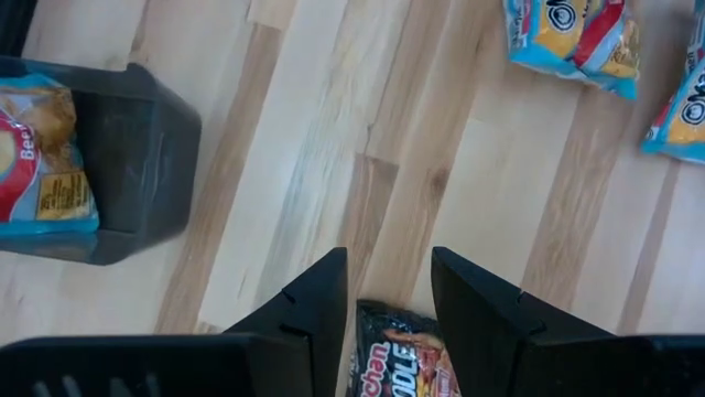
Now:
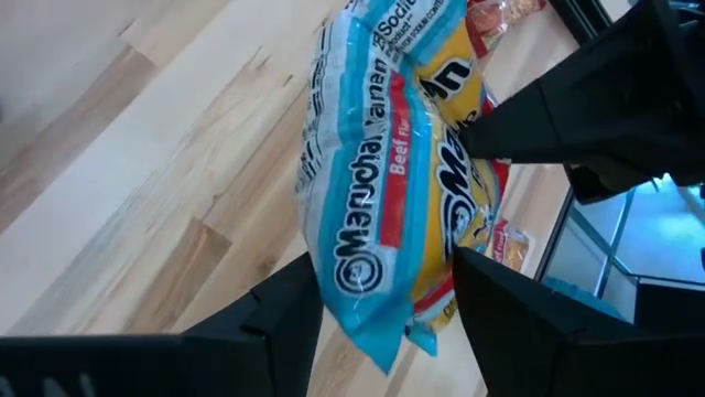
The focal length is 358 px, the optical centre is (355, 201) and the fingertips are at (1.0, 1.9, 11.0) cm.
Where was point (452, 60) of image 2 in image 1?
out of view
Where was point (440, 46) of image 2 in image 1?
out of view
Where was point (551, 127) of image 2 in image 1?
out of view
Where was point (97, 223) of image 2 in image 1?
[286, 180]
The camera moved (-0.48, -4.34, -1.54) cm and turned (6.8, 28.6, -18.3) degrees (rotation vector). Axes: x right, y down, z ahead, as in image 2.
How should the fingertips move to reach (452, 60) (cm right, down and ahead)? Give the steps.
Same point in image 1: out of view, so can't triangulate
Estimated depth ≈ 13.1 cm
Right of the camera = (x - centre x) × depth / focal length = (452 - 355) × 13.1 / 358 = 3.5 cm
Down from the camera = (y - centre y) × depth / focal length = (60 - 201) × 13.1 / 358 = -5.2 cm
Offset = (right, down, depth) - fingertips = (3.5, -5.2, 13.1) - (1.0, 1.9, 11.0) = (2.5, -7.1, 2.1) cm
Between the fingers? no
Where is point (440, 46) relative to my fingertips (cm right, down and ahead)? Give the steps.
Same point in image 1: out of view, so can't triangulate
Estimated depth ≈ 12.7 cm
Right of the camera = (x - centre x) × depth / focal length = (440 - 355) × 12.7 / 358 = 3.0 cm
Down from the camera = (y - centre y) × depth / focal length = (46 - 201) × 12.7 / 358 = -5.5 cm
Offset = (right, down, depth) - fingertips = (3.0, -5.5, 12.7) - (1.0, 1.9, 11.0) = (2.0, -7.4, 1.7) cm
Between the fingers? no
